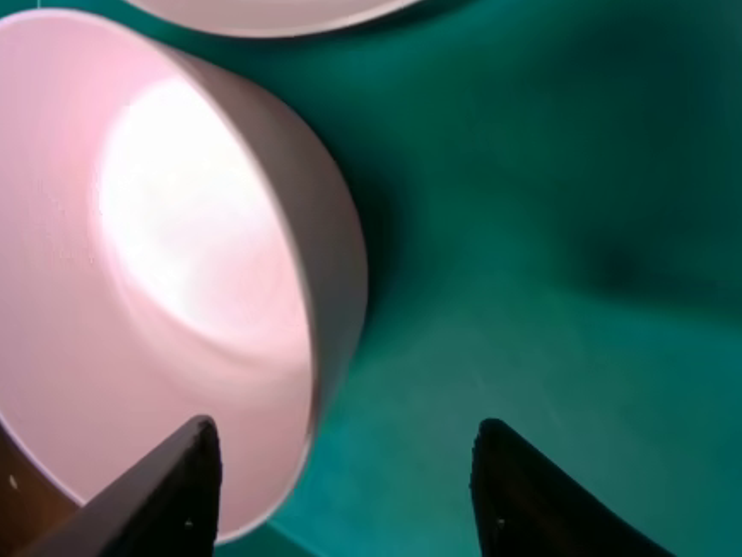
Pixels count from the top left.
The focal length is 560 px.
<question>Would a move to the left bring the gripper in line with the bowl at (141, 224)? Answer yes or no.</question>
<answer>Yes.</answer>
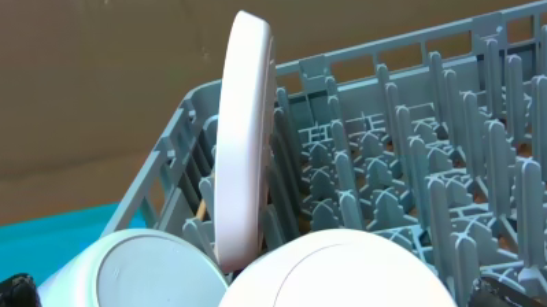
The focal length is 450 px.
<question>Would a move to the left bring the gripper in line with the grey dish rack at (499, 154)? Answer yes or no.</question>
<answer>No.</answer>
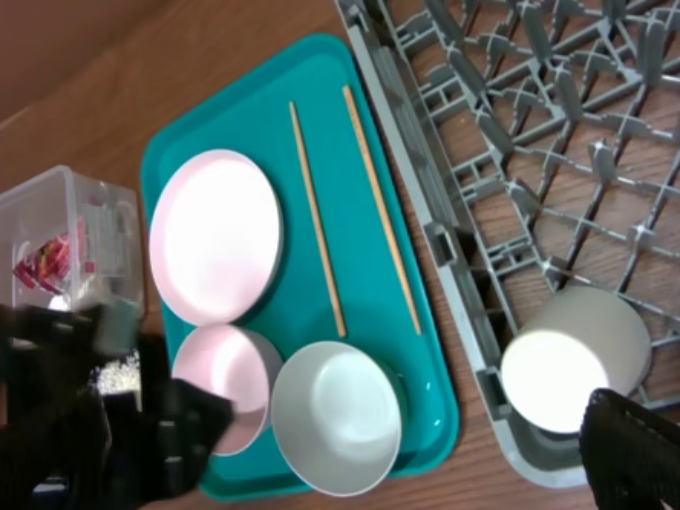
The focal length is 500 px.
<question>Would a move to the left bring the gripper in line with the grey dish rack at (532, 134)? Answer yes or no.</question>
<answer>No.</answer>
